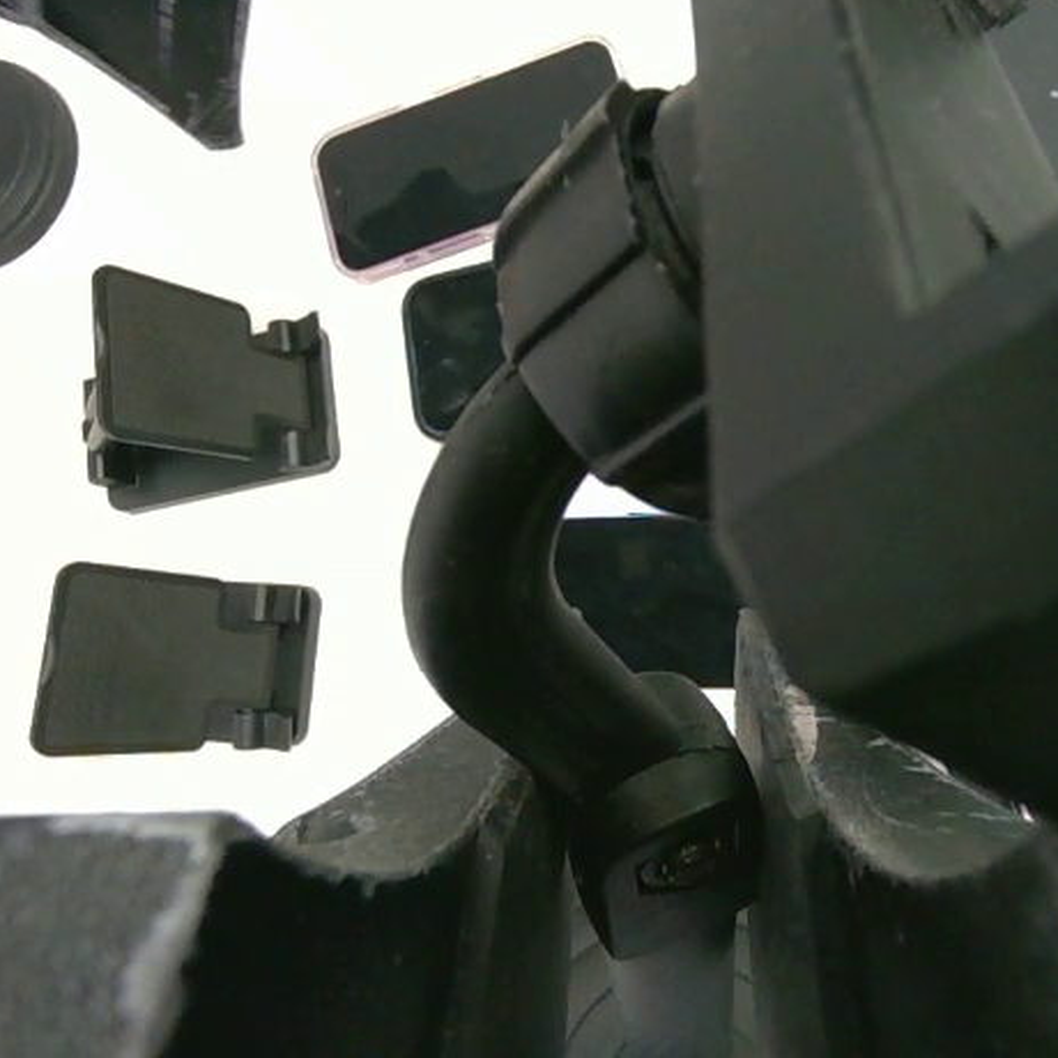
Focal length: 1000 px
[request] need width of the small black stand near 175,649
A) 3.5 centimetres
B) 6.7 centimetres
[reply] B)
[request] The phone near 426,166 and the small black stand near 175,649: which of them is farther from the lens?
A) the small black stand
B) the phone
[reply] B)
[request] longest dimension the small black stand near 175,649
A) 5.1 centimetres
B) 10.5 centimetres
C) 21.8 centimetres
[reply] B)
